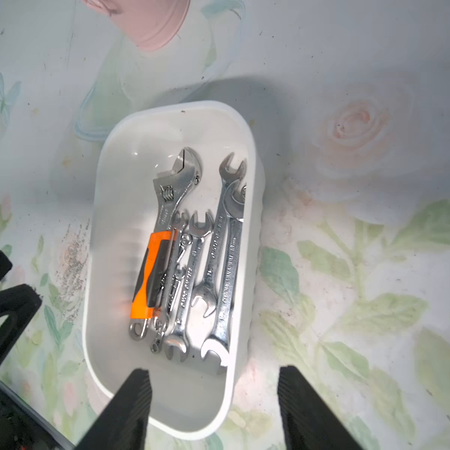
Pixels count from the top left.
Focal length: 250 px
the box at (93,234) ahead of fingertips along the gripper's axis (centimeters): 16.3
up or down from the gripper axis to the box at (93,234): down
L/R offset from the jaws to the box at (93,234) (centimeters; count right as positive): -11.4
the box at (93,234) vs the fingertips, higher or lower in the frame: higher
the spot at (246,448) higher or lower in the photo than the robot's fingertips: lower
